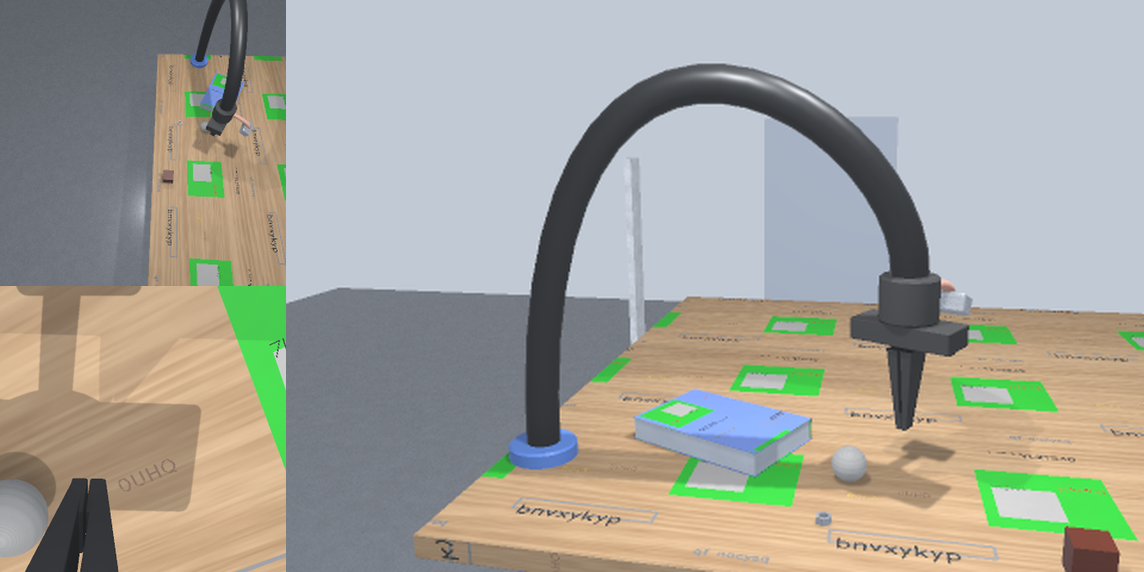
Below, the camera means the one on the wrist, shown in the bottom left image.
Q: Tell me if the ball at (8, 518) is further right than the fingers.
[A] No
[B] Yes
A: A
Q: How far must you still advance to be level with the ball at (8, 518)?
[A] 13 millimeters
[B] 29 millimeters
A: B
